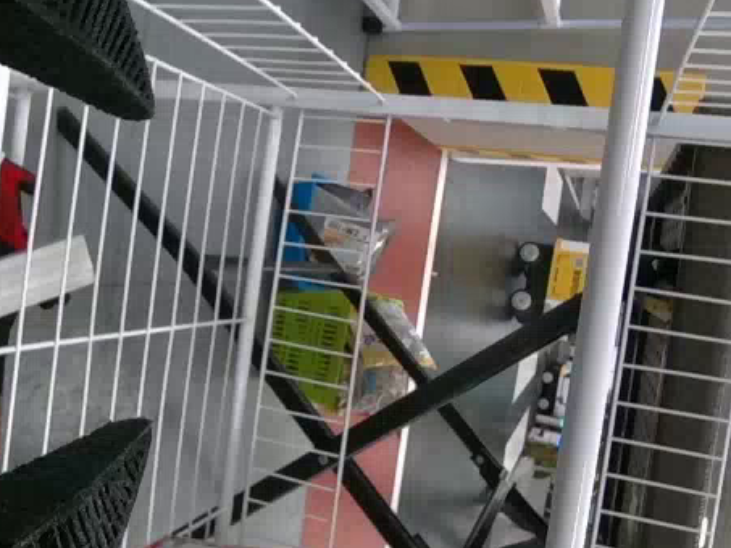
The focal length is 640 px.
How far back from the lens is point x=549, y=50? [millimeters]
1441mm, roughly.
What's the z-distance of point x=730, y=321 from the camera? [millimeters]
It's 406mm away.
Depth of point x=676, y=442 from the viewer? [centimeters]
Roughly 42.4cm from the viewpoint.
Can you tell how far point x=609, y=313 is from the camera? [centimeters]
About 20.2cm.
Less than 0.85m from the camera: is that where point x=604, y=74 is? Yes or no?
No.
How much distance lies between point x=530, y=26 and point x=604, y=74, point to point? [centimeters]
That's roughly 20.4cm.
